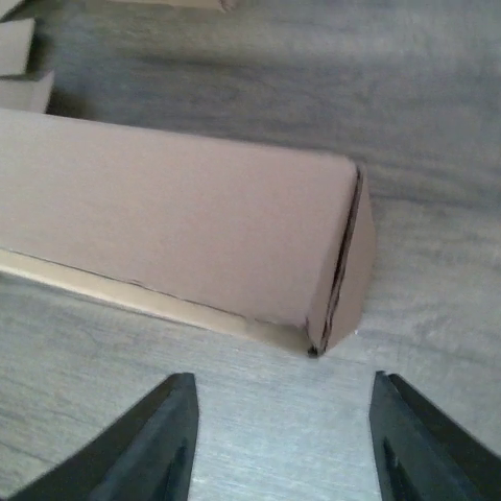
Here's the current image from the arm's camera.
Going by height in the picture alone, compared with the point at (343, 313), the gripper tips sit lower.
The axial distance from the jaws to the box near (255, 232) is 1.8 in.
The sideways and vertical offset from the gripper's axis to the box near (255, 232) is 0.4 in left and 0.9 in up.
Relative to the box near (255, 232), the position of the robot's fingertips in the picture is lower.
